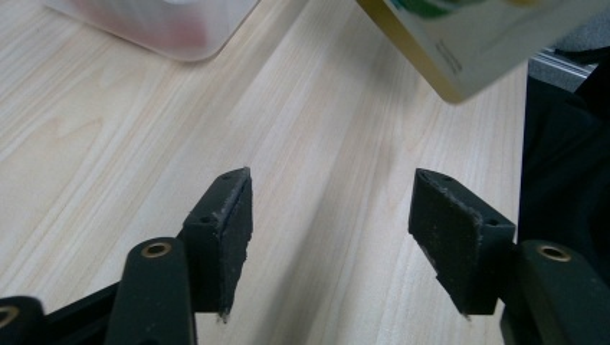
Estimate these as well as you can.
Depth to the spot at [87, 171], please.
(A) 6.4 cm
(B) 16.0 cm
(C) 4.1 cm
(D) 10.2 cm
B
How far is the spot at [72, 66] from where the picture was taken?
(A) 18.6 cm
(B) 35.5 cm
A
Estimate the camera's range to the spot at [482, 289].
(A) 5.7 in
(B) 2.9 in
B
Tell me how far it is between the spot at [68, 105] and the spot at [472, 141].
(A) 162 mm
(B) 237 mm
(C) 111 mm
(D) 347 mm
B
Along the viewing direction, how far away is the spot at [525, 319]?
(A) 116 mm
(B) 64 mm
B
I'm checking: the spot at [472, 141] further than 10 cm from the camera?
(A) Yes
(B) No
A
